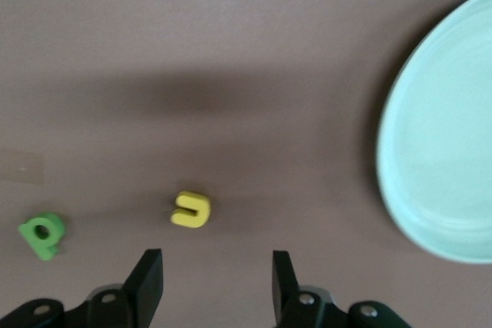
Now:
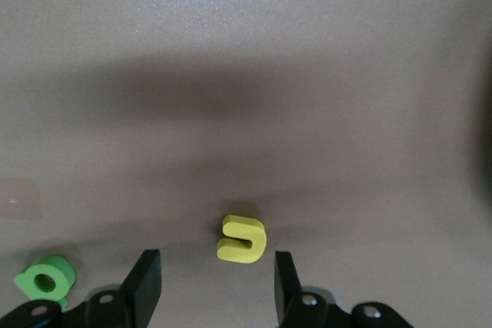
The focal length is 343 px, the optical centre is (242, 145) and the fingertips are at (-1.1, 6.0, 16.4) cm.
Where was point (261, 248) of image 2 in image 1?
[205, 217]
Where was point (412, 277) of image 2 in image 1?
[318, 247]
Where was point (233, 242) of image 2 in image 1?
[184, 211]
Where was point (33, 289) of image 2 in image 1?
[33, 236]
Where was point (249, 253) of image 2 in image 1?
[195, 220]
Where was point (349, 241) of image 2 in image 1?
[271, 215]
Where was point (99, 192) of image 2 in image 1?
[88, 167]
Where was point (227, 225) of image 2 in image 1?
[180, 197]
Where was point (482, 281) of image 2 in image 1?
[369, 254]
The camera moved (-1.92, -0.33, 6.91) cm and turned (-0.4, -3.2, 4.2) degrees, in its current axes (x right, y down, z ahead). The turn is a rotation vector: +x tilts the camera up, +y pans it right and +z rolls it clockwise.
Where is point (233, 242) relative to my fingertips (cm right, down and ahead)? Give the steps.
In image 1: (184, 211)
Lens distortion: small
Without the rotation = (184, 211) rotated by (0.4, 3.2, -4.2) degrees = (208, 211)
Shift in y = 211 − 242 = -31 px
Pixels from centre = 211 − 145 = 66 px
Depth = (focal length × move down − pixels from centre × move ahead) / shift = (343 × (-0.33) − 66 × 6.91) / (-31) = (-113.19 − 456.06) / (-31) = -569.25 / (-31) = 18.4 cm
Right of the camera = (x − centre x) × depth / focal length = (233 − 242) × 18.4 / 343 = -0.5 cm
Down from the camera = (y − centre y) × depth / focal length = (242 − 145) × 18.4 / 343 = 5.2 cm
Offset = (right, down, depth) − fingertips = (-0.5, 5.2, 18.4) − (-1.1, 6.0, 16.4) = (0.6, -0.8, 2.0) cm
Would the fingertips close on that exact spot? no
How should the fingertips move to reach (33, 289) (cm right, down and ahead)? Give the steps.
In image 1: (33, 236)
Lens distortion: small
Without the rotation = (33, 236) rotated by (0.4, 3.2, -4.2) degrees = (66, 245)
Shift in y = 245 − 289 = -44 px
Pixels from centre = 245 − 145 = 100 px
Depth = (focal length × move down − pixels from centre × move ahead) / shift = (343 × (-0.33) − 100 × 6.91) / (-44) = (-113.19 − 691) / (-44) = -804.19 / (-44) = 18.3 cm
Right of the camera ≈ -11.3 cm
Down from the camera ≈ 7.8 cm
Offset = (right, down, depth) − fingertips = (-11.3, 7.8, 18.3) − (-1.1, 6.0, 16.4) = (-10.2, 1.8, 1.9) cm
Would the fingertips close on that exact spot? no
